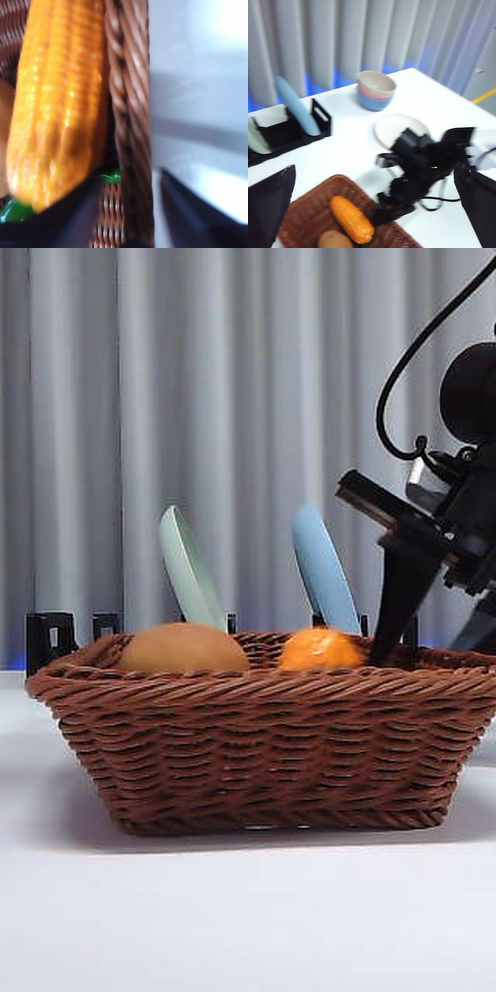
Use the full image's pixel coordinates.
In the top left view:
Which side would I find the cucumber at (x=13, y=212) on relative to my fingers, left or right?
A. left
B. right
A
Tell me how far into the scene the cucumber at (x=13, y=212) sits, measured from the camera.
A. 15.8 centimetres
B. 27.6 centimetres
A
